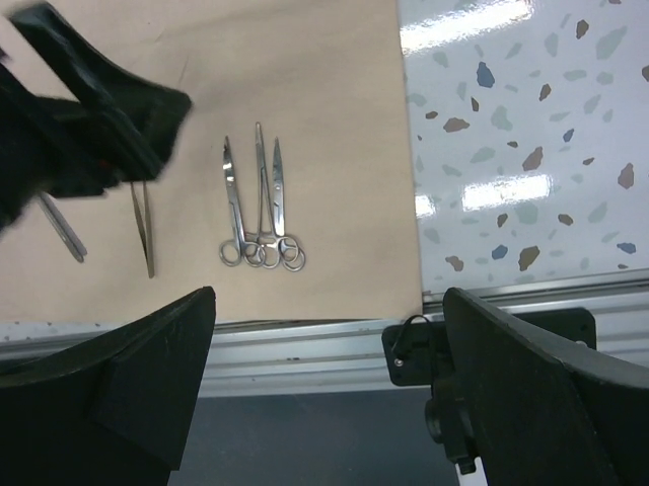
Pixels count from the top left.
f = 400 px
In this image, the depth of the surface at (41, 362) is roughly 8 cm.
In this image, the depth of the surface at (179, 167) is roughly 41 cm.
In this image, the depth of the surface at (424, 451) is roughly 46 cm.
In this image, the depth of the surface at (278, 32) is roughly 35 cm.
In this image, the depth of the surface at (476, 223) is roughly 37 cm.
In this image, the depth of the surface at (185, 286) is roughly 46 cm.
